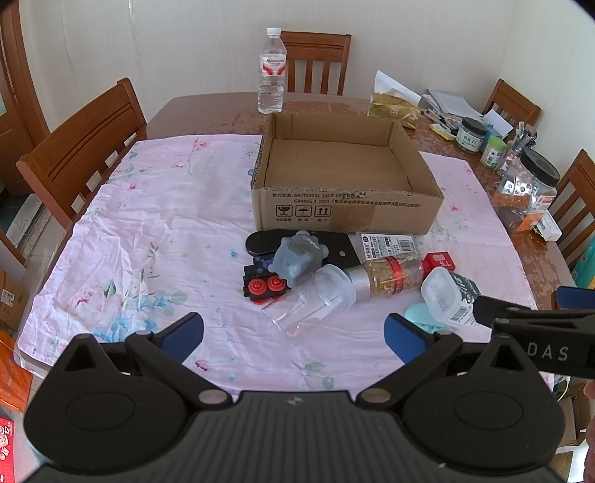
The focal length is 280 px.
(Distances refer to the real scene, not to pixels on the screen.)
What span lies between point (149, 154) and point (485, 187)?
2.390 feet

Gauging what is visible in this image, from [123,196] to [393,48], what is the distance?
4.630 feet

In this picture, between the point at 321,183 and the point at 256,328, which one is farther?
the point at 321,183

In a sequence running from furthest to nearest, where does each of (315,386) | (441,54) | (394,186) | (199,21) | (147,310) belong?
1. (441,54)
2. (199,21)
3. (394,186)
4. (147,310)
5. (315,386)

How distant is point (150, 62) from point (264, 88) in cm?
107.7

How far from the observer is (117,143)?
0.561 meters

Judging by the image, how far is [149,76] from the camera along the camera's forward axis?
1.157 m

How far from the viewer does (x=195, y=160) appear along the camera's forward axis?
18.97 inches

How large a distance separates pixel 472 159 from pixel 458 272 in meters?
0.404

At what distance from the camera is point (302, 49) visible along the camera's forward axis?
107.6cm

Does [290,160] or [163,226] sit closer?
[163,226]

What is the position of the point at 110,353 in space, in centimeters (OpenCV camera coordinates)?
(-6.6, 3.8, 7.9)

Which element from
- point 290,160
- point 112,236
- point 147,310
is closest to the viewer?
point 147,310

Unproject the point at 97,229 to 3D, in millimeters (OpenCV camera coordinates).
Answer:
(-319, -32, 367)

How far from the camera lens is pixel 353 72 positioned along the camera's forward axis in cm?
121.1

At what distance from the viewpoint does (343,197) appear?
33.0 cm

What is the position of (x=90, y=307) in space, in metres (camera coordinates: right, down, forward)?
(-0.267, 0.076, 0.285)

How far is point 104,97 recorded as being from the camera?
486 mm

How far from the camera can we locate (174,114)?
0.638 meters

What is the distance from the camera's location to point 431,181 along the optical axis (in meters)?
0.359

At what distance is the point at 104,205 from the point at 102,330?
0.795ft

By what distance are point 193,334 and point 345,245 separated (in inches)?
10.52

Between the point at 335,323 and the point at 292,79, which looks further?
the point at 292,79
